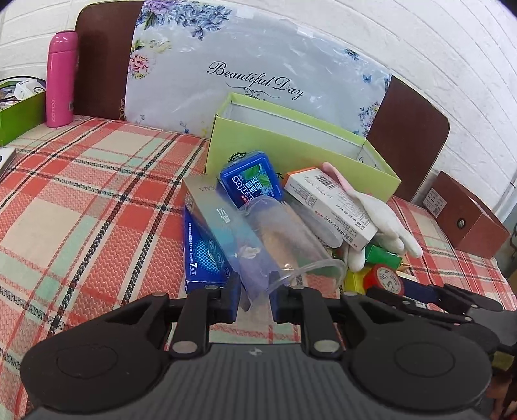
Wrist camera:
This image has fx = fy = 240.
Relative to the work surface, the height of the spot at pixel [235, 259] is 36 mm.
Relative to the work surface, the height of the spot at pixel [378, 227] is 64 mm.
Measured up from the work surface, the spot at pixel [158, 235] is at 0 mm.
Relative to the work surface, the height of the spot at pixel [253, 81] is 116 mm.
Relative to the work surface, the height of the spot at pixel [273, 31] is 217 mm.
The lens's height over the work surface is 180 mm.
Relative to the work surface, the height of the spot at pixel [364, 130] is 102 mm.
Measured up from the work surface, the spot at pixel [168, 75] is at 95 mm.
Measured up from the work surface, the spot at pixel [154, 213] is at 0 mm.
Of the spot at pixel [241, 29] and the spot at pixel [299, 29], the spot at pixel [241, 29] is lower.
